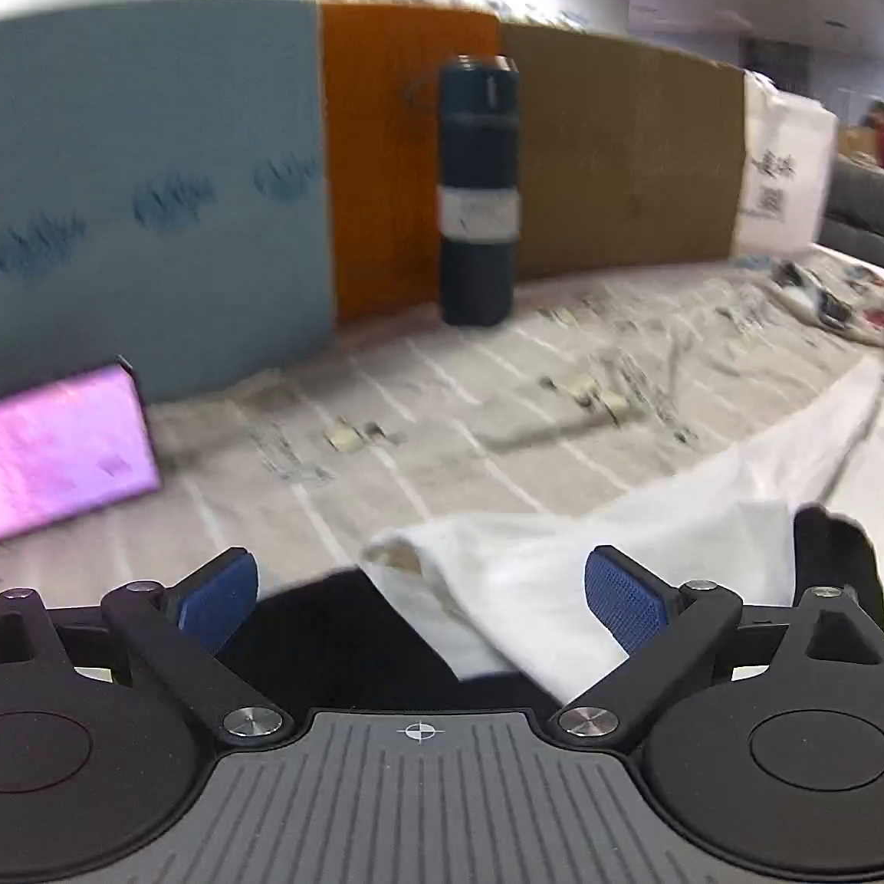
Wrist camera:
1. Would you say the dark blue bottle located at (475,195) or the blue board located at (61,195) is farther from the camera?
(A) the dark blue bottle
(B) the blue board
A
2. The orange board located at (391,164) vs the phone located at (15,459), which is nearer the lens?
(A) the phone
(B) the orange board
A
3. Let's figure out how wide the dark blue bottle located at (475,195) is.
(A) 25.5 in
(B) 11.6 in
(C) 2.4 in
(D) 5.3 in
C
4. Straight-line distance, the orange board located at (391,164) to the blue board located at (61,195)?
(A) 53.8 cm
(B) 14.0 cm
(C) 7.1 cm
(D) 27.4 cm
D
